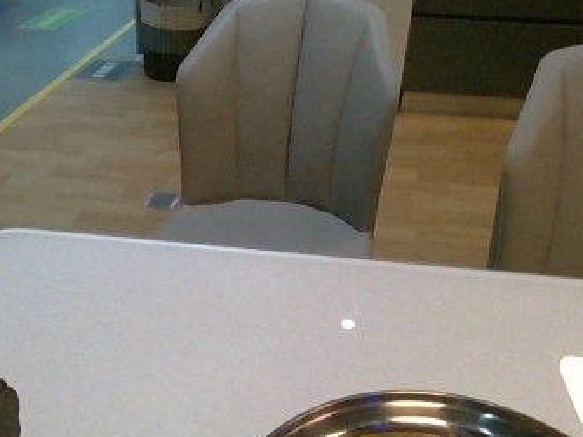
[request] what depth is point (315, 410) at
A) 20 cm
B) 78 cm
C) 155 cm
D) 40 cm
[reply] D)
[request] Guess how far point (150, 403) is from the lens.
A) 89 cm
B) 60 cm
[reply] B)
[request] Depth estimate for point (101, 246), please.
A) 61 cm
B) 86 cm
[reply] B)
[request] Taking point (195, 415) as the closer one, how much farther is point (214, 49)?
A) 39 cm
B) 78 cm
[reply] B)
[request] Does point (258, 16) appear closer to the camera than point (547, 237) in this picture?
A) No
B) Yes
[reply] A)
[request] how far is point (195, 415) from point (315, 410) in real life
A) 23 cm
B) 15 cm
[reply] A)
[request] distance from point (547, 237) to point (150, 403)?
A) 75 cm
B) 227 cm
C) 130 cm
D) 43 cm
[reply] A)
